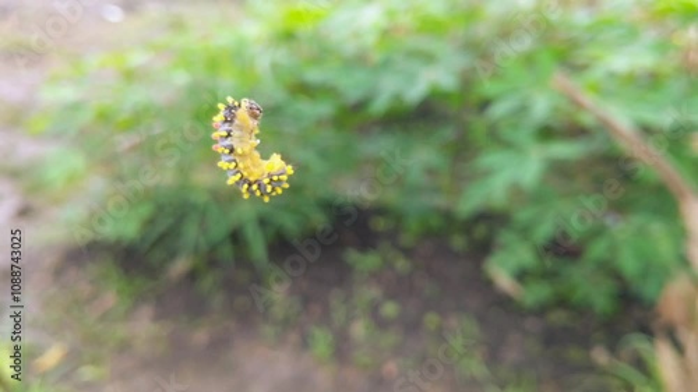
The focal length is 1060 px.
Estimate the distance from the camera to the thin branch at (628, 138). In metres, please. Answer: approx. 1.15 m
Estimate the distance from the camera to the spot at pixel (550, 38). In metres, please. Answer: approx. 1.27 m
Estimate the distance from the camera to the spot at pixel (681, 297). In metres, please. Answer: approx. 1.26 m
Estimate the distance from the camera to the spot at pixel (143, 328). In metres, please. Answer: approx. 1.40 m
Estimate the distance from the camera to the spot at pixel (429, 242). In metres, please. Answer: approx. 1.48 m
How distant is the spot at pixel (681, 297) from the thin branch at (628, 138) in metres? Answer: approx. 0.24 m
Work out how far the spot at pixel (429, 242) is from the spot at pixel (550, 38). In metres, please. Answer: approx. 0.35 m
